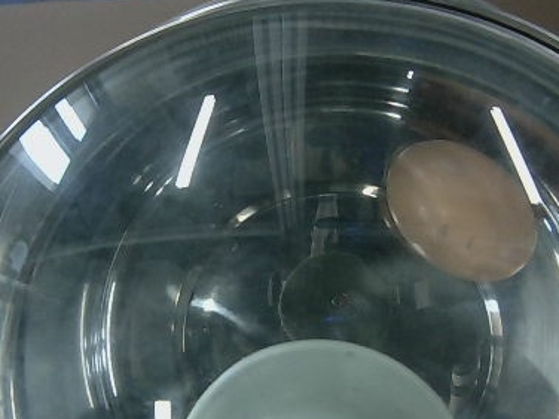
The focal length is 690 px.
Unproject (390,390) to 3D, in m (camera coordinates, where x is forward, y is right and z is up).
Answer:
(0.159, 0.026, -0.042)

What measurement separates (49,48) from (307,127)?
0.15 metres

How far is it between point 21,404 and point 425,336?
0.15m

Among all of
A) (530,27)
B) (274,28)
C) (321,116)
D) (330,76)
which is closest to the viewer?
(530,27)

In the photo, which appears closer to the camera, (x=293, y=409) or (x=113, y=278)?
(x=293, y=409)

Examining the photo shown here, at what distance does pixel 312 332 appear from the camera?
28.5 centimetres

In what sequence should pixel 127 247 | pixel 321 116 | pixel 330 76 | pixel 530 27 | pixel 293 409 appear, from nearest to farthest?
pixel 293 409 < pixel 530 27 < pixel 330 76 < pixel 321 116 < pixel 127 247

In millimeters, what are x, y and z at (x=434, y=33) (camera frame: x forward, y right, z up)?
(188, 42, 48)

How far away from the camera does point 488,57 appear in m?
0.19

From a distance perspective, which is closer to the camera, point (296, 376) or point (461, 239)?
point (296, 376)

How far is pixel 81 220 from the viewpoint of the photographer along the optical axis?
23.9cm

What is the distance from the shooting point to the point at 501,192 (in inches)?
9.45

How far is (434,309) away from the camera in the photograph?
10.85 inches

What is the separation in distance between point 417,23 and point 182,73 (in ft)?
0.23

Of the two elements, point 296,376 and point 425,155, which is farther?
point 425,155

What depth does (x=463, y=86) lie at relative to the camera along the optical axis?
0.20 m

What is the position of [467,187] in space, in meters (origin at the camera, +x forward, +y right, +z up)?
(0.245, 0.067, 0.008)

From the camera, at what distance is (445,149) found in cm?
24.5

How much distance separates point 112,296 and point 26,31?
14.9cm

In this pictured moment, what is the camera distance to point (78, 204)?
233 millimetres

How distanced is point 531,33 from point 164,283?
0.17m

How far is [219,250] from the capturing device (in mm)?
281
